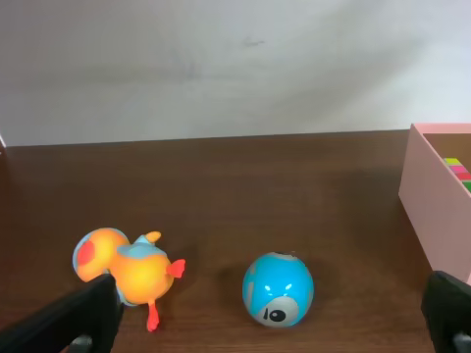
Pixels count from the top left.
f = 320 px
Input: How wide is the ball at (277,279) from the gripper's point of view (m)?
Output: 0.056 m
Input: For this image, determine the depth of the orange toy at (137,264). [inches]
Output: 10.7 in
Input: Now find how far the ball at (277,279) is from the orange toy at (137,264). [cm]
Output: 12.3 cm
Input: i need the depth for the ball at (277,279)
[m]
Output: 0.244 m
